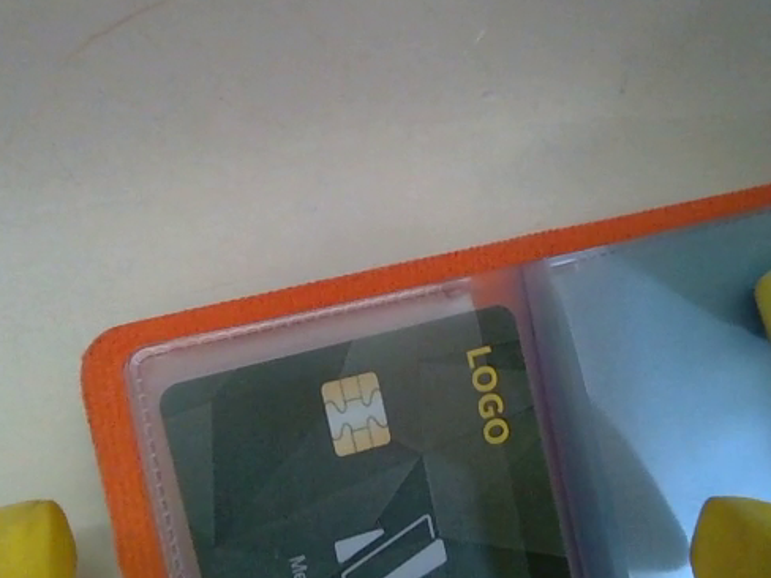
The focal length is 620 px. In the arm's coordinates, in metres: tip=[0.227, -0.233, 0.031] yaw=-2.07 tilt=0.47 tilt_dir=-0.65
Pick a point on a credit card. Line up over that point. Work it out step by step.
Credit card: pixel (364, 484)
Where the gripper would land: (380, 531)
Error right in the image ~ -0.002 m
Error up in the image ~ 0.007 m
Image right, in the arm's axes = (cos(yaw), sin(yaw)) = (cos(-2.07), sin(-2.07)) = (-0.479, -0.878)
Image up, in the arm's axes = (-sin(yaw), cos(yaw)) = (0.878, -0.479)
Move = error right * image right + error up * image up = -0.002 * (-0.479, -0.878) + 0.007 * (0.878, -0.479) = (0.007, -0.002) m
Goal = tip + move = (0.227, -0.233) + (0.007, -0.002) = (0.234, -0.235) m
Length of the move = sqrt(0.007**2 + (-0.002)**2) = 0.007 m
Already lined up (within 0.02 m)? 0.007 < 0.02, so yes
